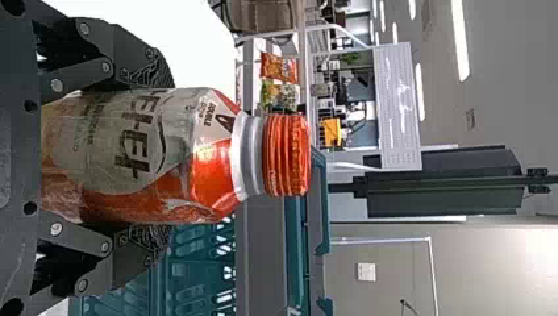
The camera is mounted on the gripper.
Relative to the camera, is the point at column 345, row 229 farther off than the point at column 461, row 113?
Answer:
no
Has the point at column 390, row 175 got more than 2 feet of space between it and the camera?
Answer:
yes
Any basket in view?
Answer:
yes
